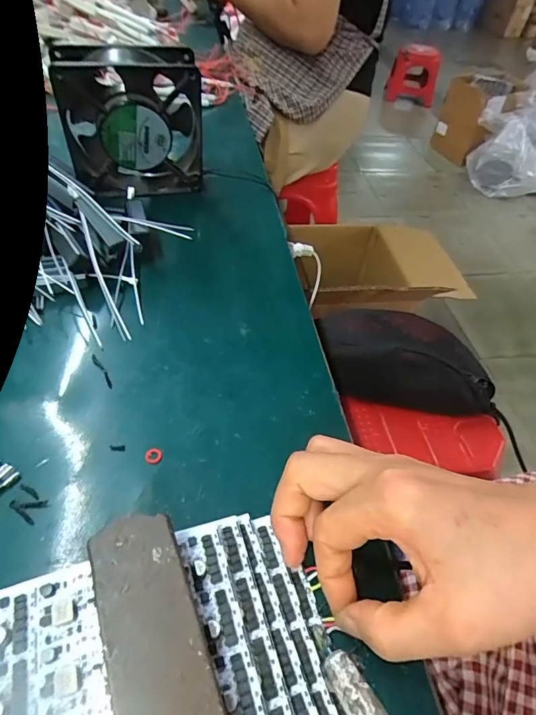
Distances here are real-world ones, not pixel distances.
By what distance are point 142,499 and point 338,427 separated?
0.421 ft

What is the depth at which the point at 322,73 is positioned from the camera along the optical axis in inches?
33.57

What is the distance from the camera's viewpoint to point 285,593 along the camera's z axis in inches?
8.26

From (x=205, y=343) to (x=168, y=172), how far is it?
0.681ft

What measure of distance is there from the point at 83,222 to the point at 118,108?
10.4 cm

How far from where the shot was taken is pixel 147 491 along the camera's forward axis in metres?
0.248

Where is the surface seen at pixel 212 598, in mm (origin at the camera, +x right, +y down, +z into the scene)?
(-24, 104, 188)

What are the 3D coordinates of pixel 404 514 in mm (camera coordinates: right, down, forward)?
(54, 62, 174)

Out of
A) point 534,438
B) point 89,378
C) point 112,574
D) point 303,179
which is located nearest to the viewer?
point 112,574

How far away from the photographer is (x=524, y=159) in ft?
6.412

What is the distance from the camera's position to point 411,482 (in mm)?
180

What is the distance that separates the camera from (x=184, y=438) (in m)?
0.270

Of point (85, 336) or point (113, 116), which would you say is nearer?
point (85, 336)

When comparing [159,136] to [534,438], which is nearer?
[159,136]

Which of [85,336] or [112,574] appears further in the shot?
[85,336]

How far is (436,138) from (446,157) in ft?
0.435

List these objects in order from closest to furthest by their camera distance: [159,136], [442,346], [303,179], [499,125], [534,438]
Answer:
[159,136] → [442,346] → [303,179] → [534,438] → [499,125]

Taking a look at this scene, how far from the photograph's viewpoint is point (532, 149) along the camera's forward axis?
2.004m

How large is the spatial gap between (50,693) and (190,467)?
4.66 inches

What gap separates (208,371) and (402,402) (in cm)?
35.5

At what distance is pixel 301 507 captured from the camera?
217 millimetres

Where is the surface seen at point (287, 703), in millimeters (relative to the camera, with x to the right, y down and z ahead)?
(8, 138, 174)

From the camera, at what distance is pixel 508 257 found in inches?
71.74
